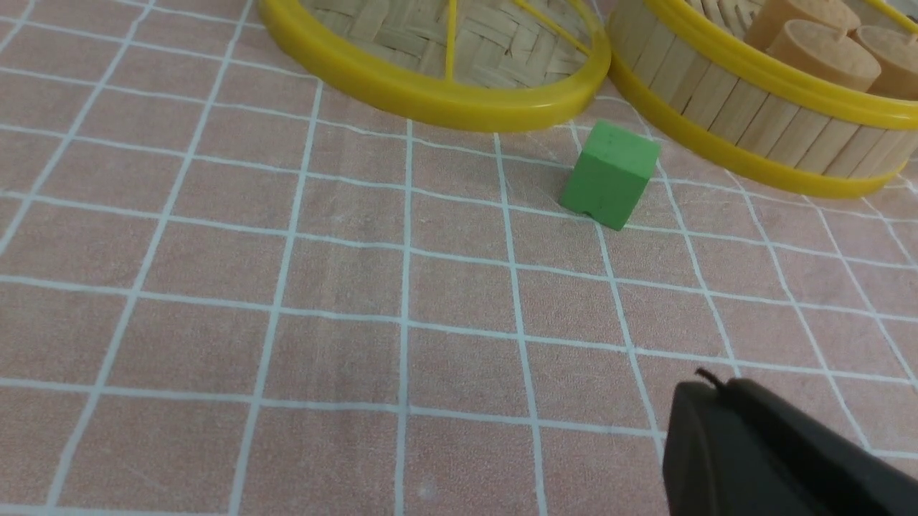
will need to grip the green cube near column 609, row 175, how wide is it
3.4 cm
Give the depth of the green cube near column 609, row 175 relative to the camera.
30.6 cm
